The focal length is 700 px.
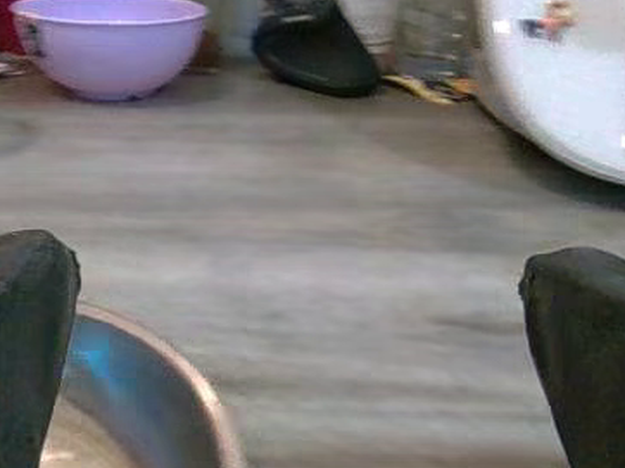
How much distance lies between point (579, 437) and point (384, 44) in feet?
1.831

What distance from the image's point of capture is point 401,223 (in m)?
0.354

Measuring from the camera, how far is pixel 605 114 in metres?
0.385

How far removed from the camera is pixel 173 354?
0.187 m

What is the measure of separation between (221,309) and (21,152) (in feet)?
0.679

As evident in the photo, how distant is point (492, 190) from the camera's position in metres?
0.403

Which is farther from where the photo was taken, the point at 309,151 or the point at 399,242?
the point at 309,151

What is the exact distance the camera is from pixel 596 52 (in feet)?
1.298

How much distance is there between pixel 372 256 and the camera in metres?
0.318

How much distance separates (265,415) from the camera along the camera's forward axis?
8.47 inches

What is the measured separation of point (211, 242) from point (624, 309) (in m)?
0.249

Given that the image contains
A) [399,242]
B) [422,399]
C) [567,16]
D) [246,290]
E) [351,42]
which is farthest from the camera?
[351,42]

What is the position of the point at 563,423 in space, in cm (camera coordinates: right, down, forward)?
(3.2, 2.5, 9.4)

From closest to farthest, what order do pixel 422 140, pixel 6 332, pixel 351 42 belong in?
1. pixel 6 332
2. pixel 422 140
3. pixel 351 42

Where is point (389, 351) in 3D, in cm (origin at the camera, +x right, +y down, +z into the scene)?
(2.7, 4.2, 25.3)

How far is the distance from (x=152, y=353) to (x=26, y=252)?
0.109m

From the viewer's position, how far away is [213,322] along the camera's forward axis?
0.259 metres

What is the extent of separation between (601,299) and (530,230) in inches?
11.13

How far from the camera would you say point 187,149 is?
0.425 metres

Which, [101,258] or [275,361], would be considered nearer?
[275,361]

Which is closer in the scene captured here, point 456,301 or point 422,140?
point 456,301

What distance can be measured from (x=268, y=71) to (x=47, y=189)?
29.9 cm

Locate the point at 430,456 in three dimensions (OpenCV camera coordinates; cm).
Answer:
(3.4, 6.5, 20.8)
